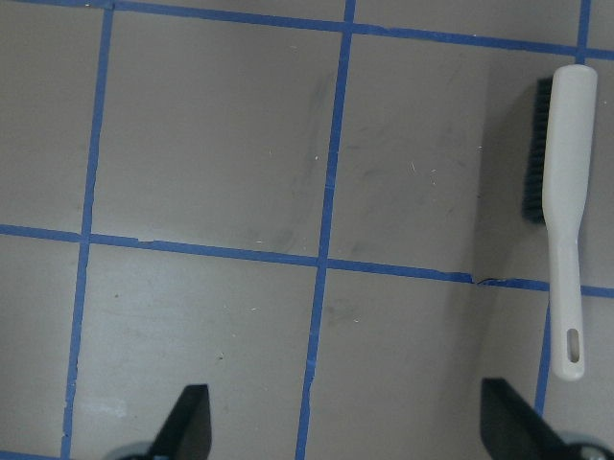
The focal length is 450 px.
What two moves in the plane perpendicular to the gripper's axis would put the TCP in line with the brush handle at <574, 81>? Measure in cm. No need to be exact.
Right 22 centimetres, up 17 centimetres.
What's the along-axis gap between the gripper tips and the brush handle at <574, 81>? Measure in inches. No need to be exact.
10 inches.
